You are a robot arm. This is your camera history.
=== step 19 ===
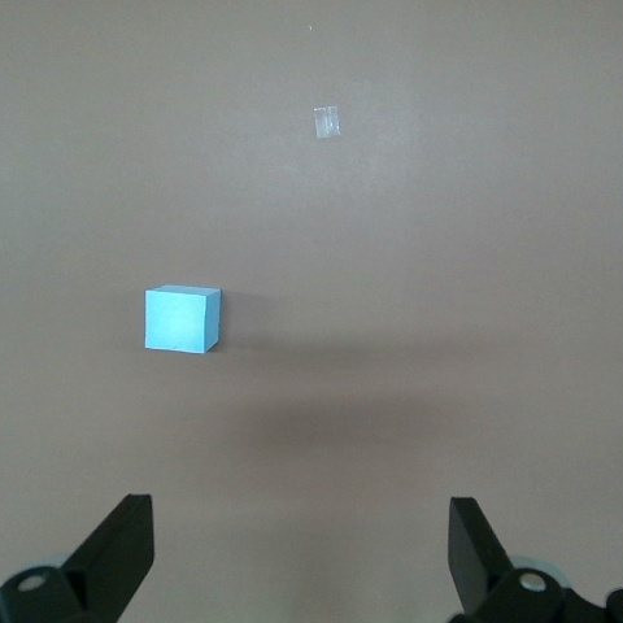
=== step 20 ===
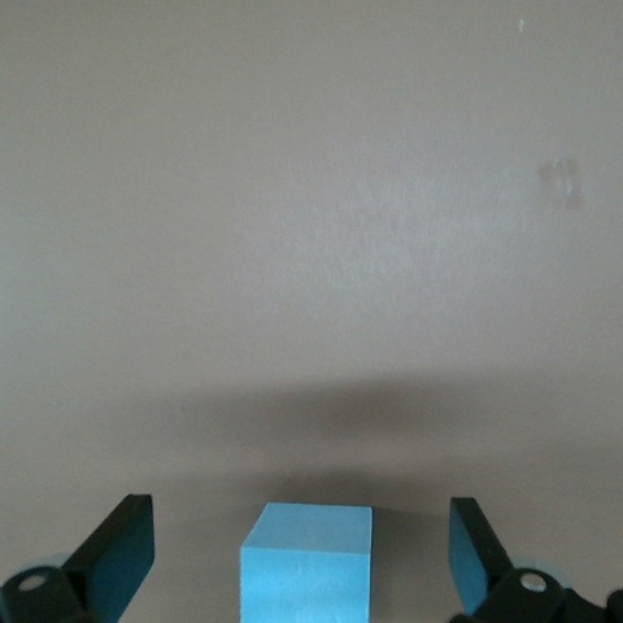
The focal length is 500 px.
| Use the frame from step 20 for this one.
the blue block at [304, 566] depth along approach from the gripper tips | 5.8 cm |
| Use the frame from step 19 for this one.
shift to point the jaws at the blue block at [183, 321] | Left: 14.2 cm / up: 2.8 cm |
